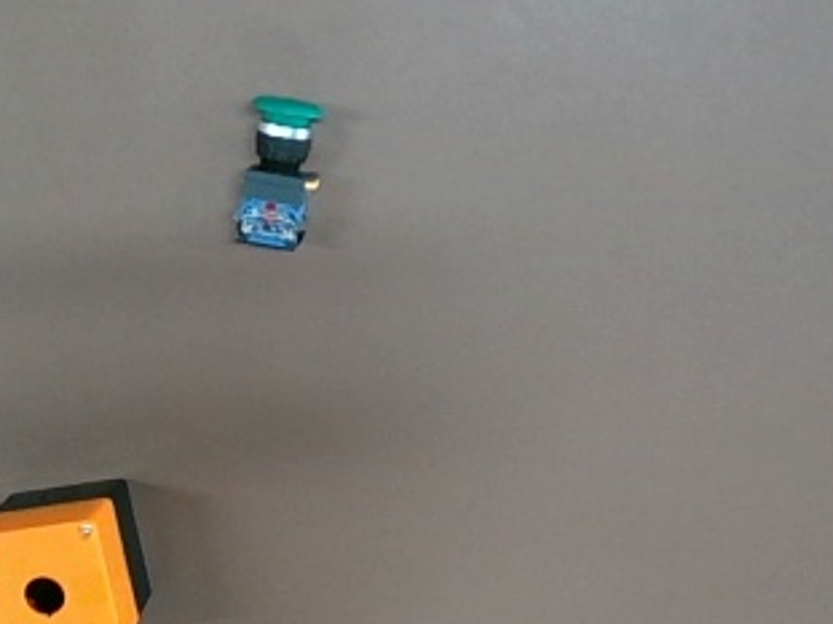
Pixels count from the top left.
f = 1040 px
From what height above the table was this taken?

About 57.5 centimeters.

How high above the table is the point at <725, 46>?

About 0.0 centimeters.

